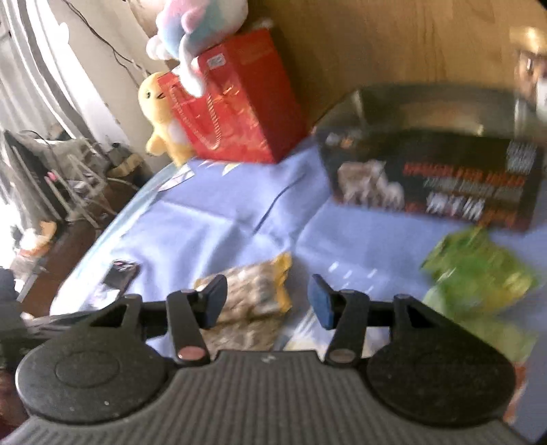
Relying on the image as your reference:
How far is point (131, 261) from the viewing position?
343mm

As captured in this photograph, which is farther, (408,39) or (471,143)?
(408,39)

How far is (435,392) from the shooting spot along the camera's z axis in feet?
0.118

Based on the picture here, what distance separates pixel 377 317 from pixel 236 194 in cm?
28.1

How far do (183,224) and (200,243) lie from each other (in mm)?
71

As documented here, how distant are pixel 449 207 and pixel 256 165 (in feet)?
0.915

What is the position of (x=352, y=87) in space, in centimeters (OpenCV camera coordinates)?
(13.2, -20.2, 33.8)

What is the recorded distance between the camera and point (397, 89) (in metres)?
0.233

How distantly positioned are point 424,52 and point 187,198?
417 millimetres

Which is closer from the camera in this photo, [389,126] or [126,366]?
[126,366]

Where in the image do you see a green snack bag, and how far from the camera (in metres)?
[479,274], 0.116 metres

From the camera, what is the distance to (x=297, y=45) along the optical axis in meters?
0.331

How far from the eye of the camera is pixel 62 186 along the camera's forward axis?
0.579m

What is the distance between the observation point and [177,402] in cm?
3.9

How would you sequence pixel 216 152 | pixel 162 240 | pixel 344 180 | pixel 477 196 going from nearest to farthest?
pixel 477 196 → pixel 344 180 → pixel 162 240 → pixel 216 152

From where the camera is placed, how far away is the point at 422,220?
0.626 feet

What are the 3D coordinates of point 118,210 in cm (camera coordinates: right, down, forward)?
(-43.2, -2.5, 65.5)

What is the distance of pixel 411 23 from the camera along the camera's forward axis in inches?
8.22
